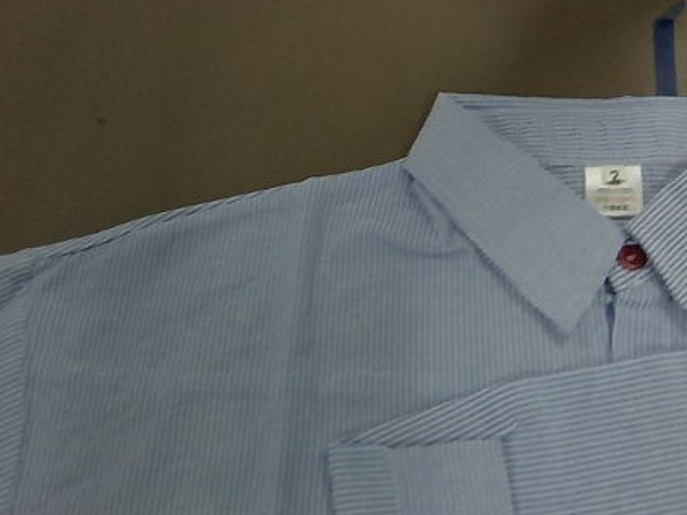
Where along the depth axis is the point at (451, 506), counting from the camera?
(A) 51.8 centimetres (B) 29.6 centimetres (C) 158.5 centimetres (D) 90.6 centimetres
B
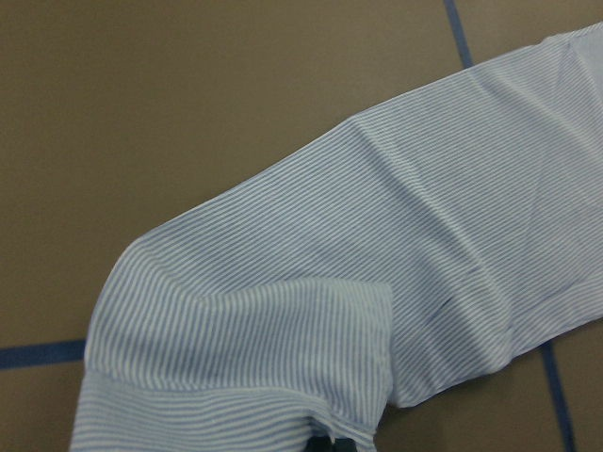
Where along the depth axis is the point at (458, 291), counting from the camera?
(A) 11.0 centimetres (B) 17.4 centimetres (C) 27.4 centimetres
C
